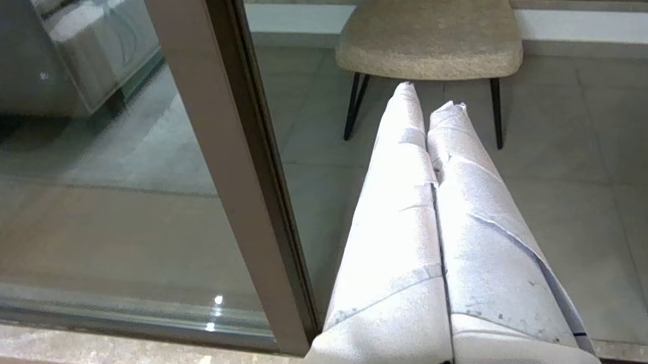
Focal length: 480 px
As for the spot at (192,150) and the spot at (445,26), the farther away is the spot at (445,26).
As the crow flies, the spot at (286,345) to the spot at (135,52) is 0.764 m.
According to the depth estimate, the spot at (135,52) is 0.635 m from the camera.
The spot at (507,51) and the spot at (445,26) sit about 0.268 m from each other.
